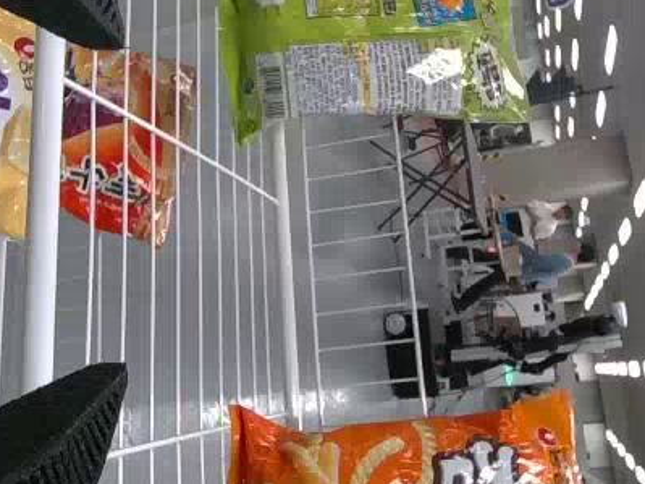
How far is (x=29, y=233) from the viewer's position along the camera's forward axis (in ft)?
0.858

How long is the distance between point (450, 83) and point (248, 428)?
0.895 ft

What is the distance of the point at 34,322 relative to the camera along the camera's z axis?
0.257 m

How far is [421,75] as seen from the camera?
0.447 metres

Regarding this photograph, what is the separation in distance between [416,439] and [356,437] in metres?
0.036

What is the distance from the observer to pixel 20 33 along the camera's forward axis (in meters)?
0.491

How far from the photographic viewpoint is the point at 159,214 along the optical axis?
558 millimetres

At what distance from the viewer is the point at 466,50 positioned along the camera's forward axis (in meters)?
0.455

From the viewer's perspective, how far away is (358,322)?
3.708 m

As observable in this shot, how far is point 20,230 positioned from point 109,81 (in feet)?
0.468

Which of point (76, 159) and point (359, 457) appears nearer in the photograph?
point (359, 457)

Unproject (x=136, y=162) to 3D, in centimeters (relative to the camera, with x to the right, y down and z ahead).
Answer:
(-15.3, -6.7, 54.2)

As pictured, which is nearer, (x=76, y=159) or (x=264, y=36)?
(x=264, y=36)

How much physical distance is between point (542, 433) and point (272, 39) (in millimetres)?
315

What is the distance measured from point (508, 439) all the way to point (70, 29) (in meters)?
0.343

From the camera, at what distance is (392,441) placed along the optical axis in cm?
38.9

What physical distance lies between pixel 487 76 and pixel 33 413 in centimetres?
41.5

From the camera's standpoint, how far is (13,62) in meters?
0.478

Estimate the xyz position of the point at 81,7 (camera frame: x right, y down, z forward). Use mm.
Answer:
(-57, -56, 152)

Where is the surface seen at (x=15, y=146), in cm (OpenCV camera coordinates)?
(-21.8, -6.9, 46.8)
